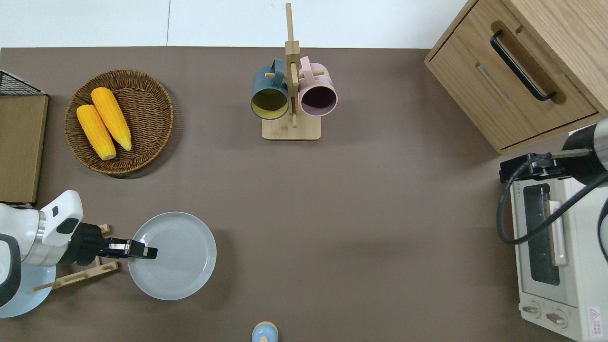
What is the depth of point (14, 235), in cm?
48.0
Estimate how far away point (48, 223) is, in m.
0.518
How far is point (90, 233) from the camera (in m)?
0.576
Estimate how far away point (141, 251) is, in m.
0.647
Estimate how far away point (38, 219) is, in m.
0.513
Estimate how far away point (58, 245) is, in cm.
52.4
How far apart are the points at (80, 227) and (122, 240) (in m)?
0.082
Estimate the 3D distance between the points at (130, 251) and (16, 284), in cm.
17.0
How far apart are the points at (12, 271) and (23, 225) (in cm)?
8.2
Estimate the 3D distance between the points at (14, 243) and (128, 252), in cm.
16.8
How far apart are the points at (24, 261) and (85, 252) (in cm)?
8.1
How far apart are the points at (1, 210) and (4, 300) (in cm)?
13.4
